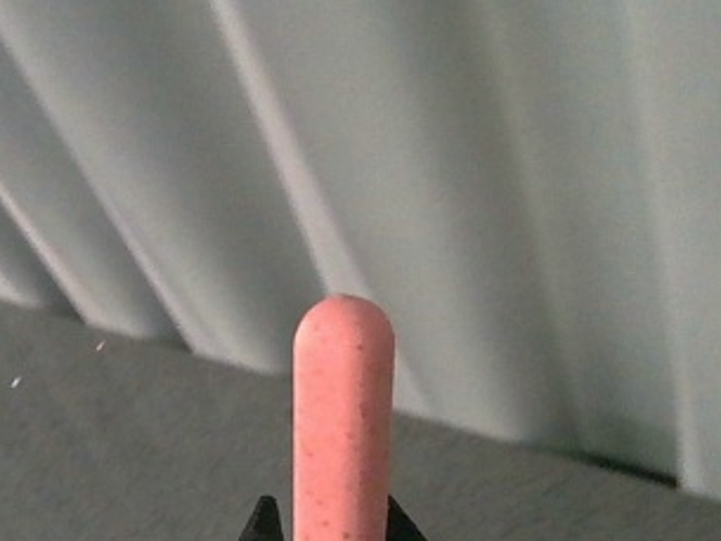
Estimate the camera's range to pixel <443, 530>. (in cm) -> 49.9 cm from the camera.
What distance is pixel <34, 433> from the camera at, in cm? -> Depth: 66.5 cm.
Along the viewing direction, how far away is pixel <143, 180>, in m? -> Roughly 0.545 m.
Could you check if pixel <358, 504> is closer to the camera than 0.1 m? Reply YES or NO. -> YES.
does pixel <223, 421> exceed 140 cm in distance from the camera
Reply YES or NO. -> NO.
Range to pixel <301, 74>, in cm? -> Close to 41.0 cm.
